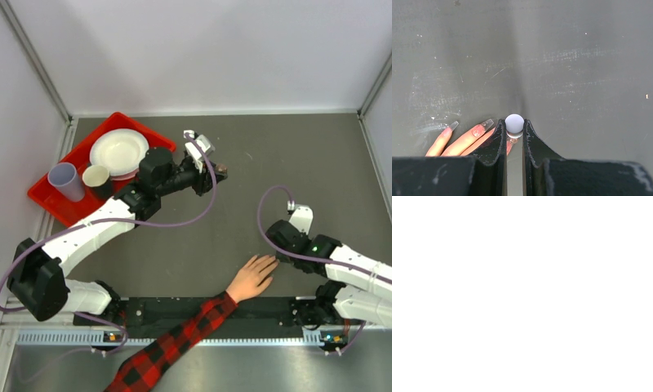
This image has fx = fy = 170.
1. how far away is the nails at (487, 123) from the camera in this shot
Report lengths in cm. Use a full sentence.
The camera's distance to the nails at (487, 123) comes out to 17.5 cm.
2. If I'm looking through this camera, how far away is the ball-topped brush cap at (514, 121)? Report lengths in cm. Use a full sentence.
Looking through the camera, the ball-topped brush cap at (514, 121) is about 13.2 cm away.
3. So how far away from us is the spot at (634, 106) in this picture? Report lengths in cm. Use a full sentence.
Along the camera's viewing axis, the spot at (634, 106) is 16.7 cm out.
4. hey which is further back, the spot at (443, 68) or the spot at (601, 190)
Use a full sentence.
Looking at the spot at (443, 68) and the spot at (601, 190), the one further back is the spot at (443, 68).
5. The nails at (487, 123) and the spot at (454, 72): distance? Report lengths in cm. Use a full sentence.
The real-world distance between the nails at (487, 123) and the spot at (454, 72) is approximately 6.1 cm.
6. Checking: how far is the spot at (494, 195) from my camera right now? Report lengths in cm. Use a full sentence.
Relative to the camera, the spot at (494, 195) sits at a depth of 6.1 cm.
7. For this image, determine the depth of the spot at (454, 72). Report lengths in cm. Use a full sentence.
The range from the camera to the spot at (454, 72) is 17.0 cm.
